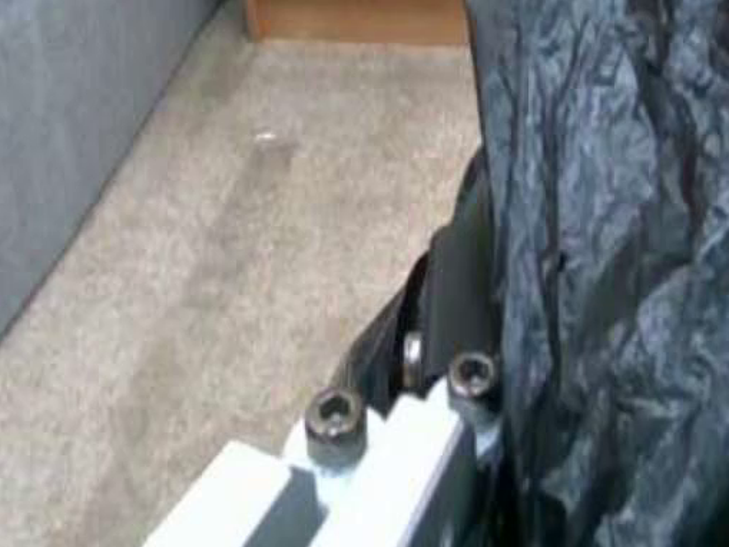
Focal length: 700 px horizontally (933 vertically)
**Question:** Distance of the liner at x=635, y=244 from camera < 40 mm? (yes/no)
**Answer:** No

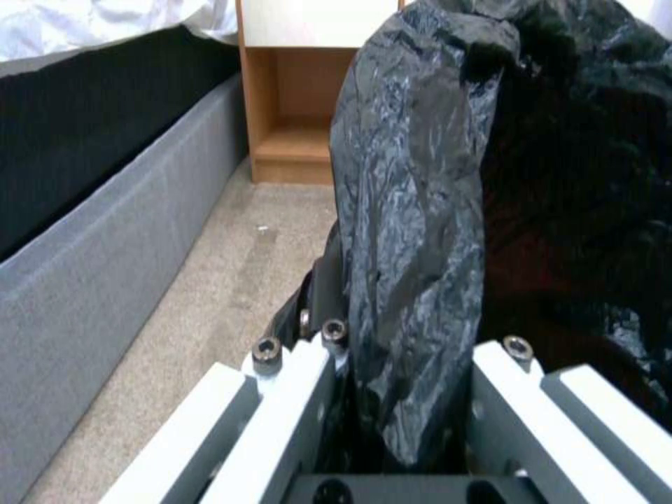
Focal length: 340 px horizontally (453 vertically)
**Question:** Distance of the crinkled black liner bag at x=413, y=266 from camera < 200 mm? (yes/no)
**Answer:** Yes

